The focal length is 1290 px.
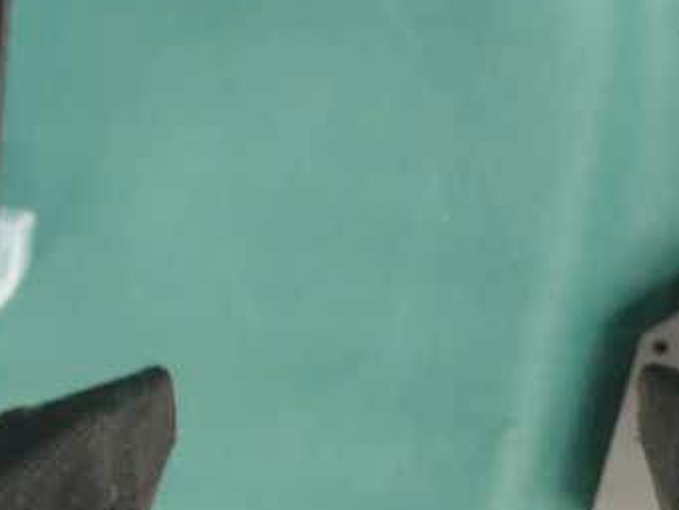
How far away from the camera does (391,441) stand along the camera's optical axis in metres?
0.439

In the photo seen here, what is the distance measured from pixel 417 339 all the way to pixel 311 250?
0.046 meters

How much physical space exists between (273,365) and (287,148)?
0.074 m

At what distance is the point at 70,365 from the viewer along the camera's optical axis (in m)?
0.436

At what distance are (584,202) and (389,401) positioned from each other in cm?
9.3

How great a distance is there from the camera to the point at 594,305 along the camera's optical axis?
420 millimetres

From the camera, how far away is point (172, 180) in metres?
0.414

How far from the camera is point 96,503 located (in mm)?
134

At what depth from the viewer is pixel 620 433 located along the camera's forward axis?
415 millimetres

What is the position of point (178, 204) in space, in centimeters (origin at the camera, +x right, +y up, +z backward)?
(-5.1, 1.6, -41.6)

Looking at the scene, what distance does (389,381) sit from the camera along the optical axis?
0.432 meters

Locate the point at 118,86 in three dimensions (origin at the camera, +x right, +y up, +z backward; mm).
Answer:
(-67, 51, -405)

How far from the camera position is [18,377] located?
0.438 m

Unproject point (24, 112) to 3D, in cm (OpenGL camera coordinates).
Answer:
(-9.7, 4.4, -40.9)

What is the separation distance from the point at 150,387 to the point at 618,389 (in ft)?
0.988

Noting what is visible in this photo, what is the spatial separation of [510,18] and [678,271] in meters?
0.098

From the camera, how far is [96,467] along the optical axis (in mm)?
133
